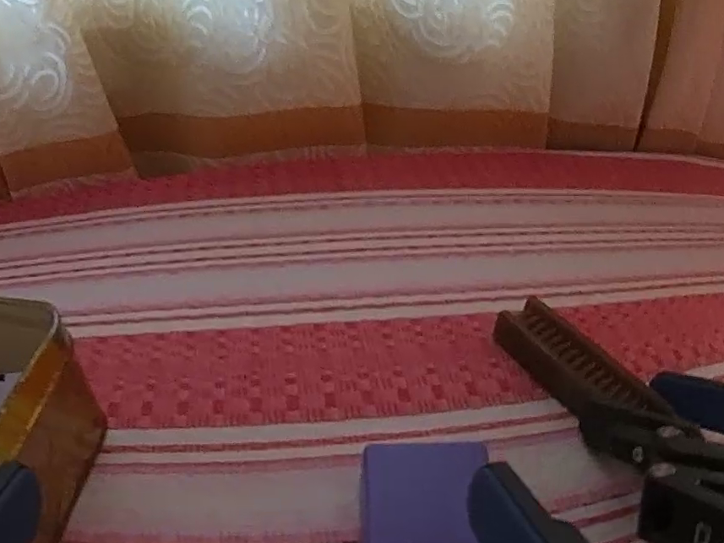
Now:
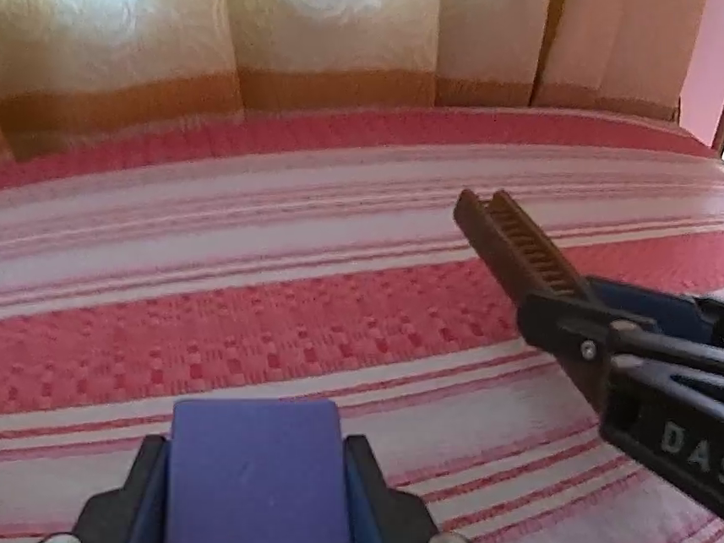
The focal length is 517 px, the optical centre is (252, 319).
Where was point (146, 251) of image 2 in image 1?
[278, 279]
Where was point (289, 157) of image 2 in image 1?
[412, 193]
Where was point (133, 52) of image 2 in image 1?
[262, 80]
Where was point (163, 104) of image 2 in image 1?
[289, 133]
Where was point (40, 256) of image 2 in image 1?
[172, 275]
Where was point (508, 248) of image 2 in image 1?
moved
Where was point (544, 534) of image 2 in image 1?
out of view
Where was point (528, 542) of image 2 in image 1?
out of view
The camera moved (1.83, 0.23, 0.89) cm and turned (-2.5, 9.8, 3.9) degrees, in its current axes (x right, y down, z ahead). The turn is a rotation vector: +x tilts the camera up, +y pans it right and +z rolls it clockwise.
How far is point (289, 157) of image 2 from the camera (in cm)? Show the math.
Same point in image 1: (412, 193)
Lens distortion: too large to triangulate
Estimated depth ≈ 30.2 cm
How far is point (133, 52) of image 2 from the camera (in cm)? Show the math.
Same point in image 1: (262, 80)
Lens distortion: too large to triangulate
Estimated depth ≈ 28.5 cm
